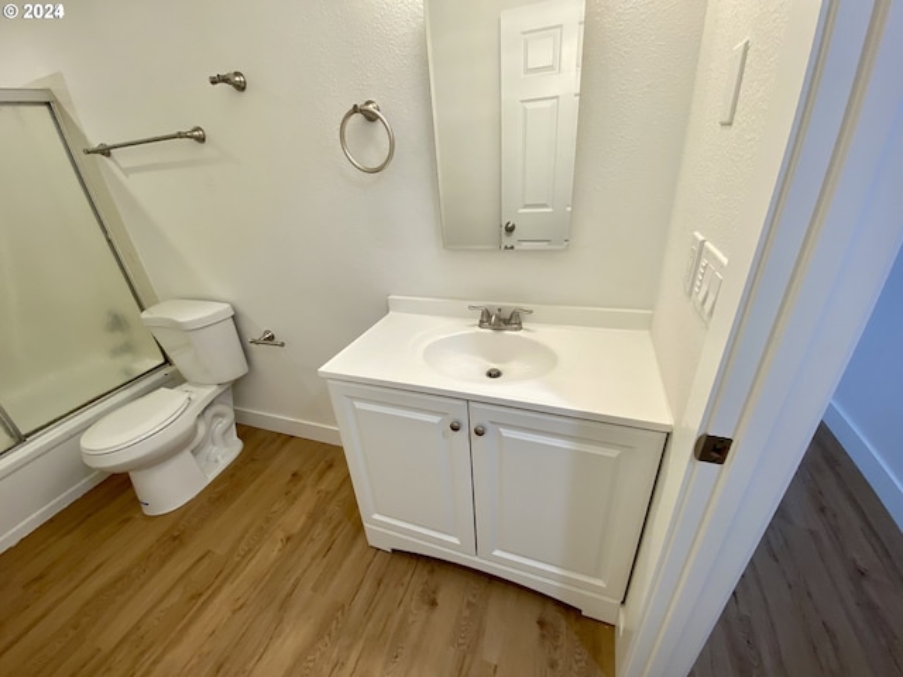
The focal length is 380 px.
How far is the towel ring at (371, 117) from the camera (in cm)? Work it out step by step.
Endpoints: (368, 99), (368, 174)
Physical size ≈ 22.8 cm
Size in pixels = 174 - 99 = 75 px
Distance = focal length * physical size / size in pixels = 380 * 22.8 / 75 = 115.5 cm
